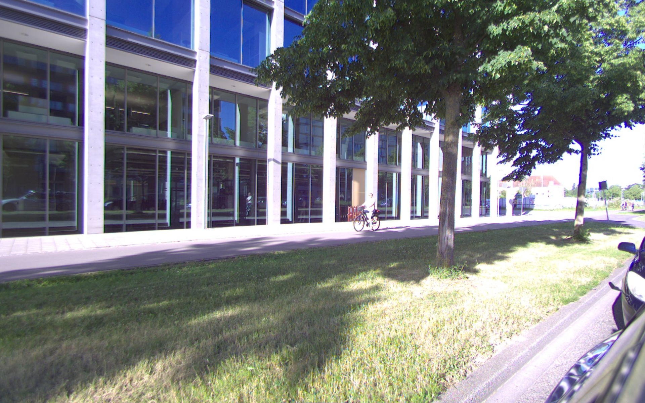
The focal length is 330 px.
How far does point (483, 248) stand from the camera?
982 cm

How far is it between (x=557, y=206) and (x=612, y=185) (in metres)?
29.3

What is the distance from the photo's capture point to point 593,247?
32.8 ft

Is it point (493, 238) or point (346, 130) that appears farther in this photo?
point (493, 238)

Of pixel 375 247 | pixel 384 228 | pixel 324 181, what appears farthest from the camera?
pixel 324 181

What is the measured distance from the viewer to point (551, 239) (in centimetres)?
1254

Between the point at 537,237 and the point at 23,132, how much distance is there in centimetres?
1936

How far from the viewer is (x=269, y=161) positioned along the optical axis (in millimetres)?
16529

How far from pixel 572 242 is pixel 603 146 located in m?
4.13

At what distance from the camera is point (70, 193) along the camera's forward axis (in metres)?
12.8

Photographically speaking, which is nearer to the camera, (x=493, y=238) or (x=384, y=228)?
(x=493, y=238)

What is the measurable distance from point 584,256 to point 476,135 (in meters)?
7.40

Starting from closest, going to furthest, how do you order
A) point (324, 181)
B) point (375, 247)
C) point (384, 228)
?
point (375, 247)
point (384, 228)
point (324, 181)

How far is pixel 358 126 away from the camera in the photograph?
321 inches

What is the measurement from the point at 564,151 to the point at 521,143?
7.95 feet

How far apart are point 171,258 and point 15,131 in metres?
8.70

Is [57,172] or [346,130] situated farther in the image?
[57,172]

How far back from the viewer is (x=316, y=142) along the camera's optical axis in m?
22.0

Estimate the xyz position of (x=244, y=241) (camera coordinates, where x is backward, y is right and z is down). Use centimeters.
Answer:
(-1068, -235, 136)

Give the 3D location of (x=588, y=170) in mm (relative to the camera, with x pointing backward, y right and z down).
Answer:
(-12839, 10396, -1015)

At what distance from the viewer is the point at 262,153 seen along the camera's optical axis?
58.9ft

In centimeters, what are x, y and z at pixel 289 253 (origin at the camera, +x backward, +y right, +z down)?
(-911, -80, 146)

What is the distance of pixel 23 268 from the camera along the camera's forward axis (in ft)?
21.7
